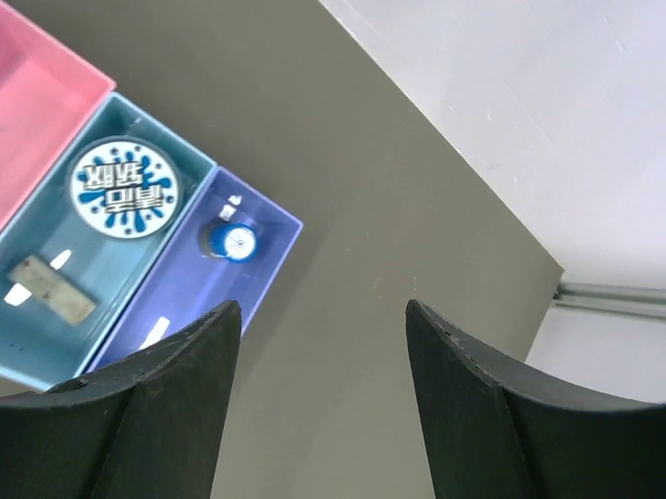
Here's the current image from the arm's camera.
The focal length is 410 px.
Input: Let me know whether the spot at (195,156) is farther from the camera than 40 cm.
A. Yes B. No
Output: B. No
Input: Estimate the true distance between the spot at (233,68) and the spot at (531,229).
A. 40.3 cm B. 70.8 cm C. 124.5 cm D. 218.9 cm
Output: A. 40.3 cm
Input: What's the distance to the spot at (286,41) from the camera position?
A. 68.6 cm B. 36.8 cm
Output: B. 36.8 cm
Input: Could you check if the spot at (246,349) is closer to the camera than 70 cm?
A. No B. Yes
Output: B. Yes
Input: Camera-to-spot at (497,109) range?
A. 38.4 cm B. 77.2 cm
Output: A. 38.4 cm
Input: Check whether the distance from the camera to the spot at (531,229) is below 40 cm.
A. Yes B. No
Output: B. No
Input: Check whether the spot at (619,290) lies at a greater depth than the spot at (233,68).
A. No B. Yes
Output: B. Yes
